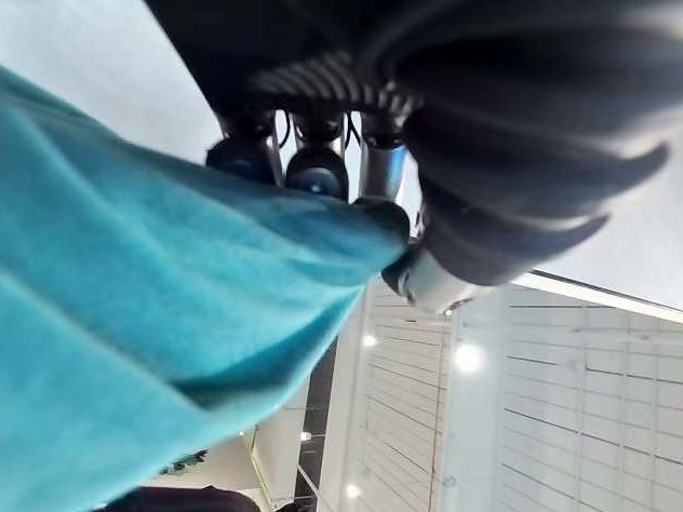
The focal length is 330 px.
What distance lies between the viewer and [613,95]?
4.3 centimetres

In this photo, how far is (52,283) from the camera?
6.8cm

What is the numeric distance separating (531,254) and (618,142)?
24 millimetres

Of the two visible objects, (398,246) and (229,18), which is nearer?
(229,18)

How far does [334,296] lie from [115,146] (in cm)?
6.3

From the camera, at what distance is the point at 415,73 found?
0.05 m

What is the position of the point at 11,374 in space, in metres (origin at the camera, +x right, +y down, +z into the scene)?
(-0.066, 0.024, 0.066)

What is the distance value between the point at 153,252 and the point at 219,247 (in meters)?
0.01

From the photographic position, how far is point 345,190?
0.11m

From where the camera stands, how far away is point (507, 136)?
0.05 metres

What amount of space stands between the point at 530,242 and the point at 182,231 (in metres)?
0.07

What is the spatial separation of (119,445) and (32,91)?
0.09m

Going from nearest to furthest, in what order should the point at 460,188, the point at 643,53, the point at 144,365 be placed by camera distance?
the point at 643,53, the point at 460,188, the point at 144,365

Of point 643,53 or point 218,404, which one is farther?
point 218,404

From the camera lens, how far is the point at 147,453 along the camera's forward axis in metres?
0.08

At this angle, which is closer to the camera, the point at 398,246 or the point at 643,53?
the point at 643,53

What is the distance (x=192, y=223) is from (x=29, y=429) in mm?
55

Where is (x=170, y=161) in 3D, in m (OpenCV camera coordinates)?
(-0.037, -0.020, 0.072)

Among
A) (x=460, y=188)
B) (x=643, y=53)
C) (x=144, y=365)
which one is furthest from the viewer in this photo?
(x=144, y=365)

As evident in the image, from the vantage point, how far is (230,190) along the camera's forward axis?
75 mm

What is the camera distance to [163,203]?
0.07 metres

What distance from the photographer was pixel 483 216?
0.196 feet

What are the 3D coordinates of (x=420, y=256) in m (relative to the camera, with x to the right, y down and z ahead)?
(0.021, 0.000, 0.086)
